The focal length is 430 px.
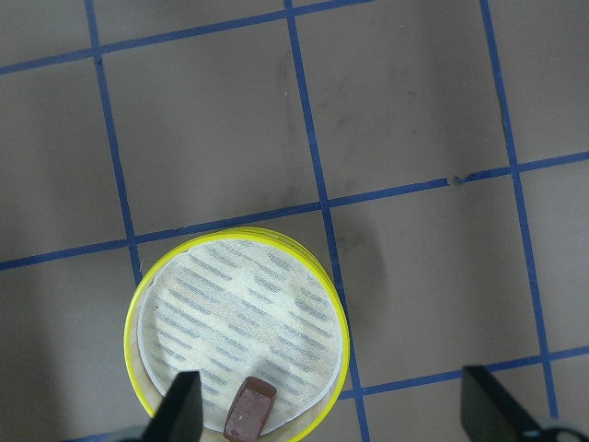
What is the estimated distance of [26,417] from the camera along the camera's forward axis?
53.8cm

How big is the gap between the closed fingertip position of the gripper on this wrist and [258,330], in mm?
299

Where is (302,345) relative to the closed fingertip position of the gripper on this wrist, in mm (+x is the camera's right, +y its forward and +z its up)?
(-8, 288, -74)

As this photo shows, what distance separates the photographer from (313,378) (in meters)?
0.446

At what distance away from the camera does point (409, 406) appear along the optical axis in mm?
535

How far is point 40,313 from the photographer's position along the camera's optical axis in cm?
53.4

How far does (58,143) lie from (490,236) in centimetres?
54.9

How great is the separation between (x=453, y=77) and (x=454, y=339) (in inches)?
12.79

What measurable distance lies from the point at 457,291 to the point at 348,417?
0.690 ft

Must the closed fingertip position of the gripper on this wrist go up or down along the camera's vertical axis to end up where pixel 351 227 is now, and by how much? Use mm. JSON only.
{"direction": "up", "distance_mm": 48}

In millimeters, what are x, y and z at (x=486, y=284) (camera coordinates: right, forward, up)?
(232, 531, -83)

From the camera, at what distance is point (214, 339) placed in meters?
0.448

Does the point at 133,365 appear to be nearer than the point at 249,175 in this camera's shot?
Yes

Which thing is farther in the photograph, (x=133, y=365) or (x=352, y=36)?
(x=352, y=36)

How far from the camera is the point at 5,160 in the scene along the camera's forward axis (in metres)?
0.529

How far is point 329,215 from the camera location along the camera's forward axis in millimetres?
529

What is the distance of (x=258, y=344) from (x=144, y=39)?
1.283 feet

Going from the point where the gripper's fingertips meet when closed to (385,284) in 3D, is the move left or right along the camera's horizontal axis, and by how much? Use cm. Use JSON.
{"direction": "right", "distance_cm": 9.5}

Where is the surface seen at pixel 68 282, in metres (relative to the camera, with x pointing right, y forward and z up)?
(-0.291, 0.533, -0.080)

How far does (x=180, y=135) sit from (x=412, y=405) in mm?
445

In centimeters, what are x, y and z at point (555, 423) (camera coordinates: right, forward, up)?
(32.3, 53.4, -25.9)

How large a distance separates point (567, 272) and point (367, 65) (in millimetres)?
358

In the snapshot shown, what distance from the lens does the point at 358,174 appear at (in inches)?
20.78

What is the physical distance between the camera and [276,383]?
1.471ft
